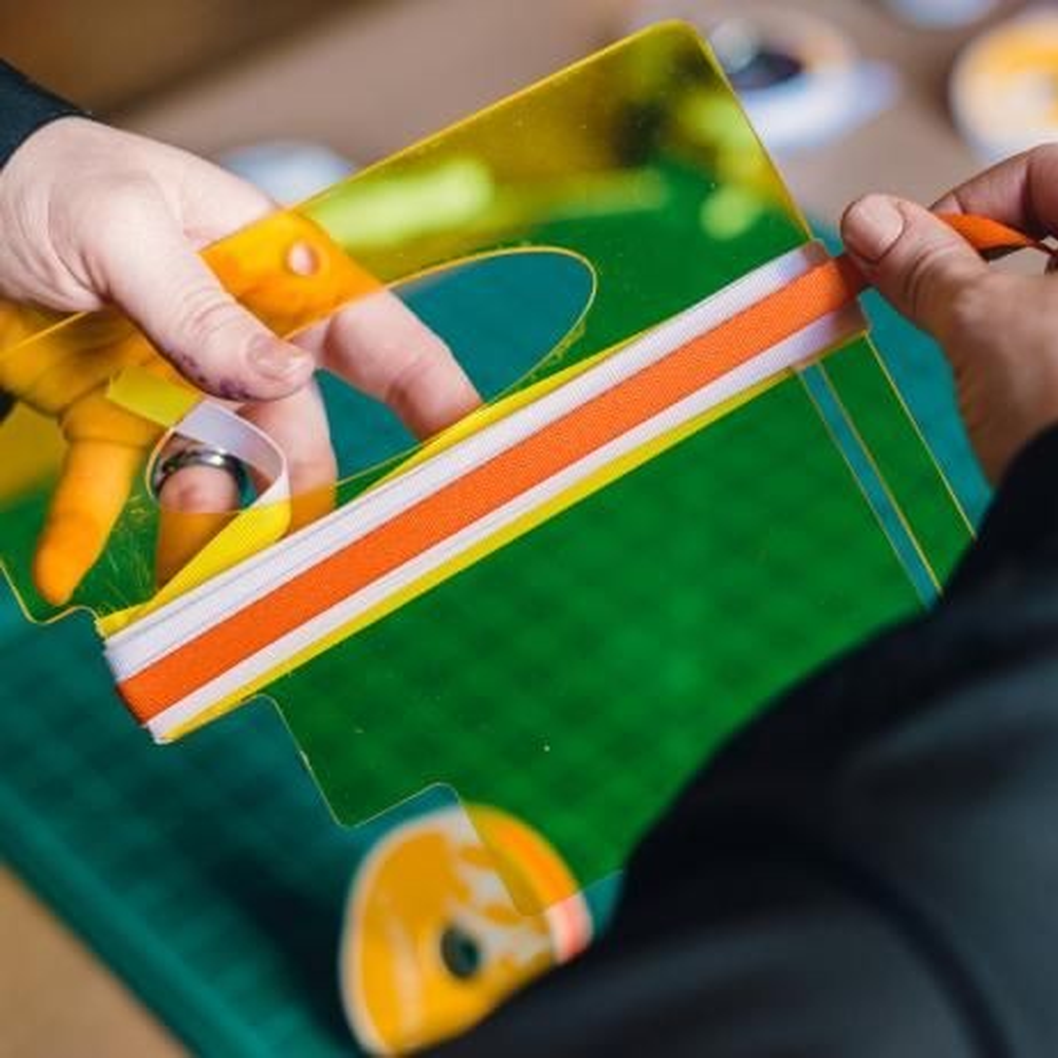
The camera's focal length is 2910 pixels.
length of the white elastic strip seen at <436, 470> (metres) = 0.21
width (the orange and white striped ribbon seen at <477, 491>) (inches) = 1
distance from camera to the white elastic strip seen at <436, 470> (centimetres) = 74
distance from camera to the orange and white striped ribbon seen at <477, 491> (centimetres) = 75
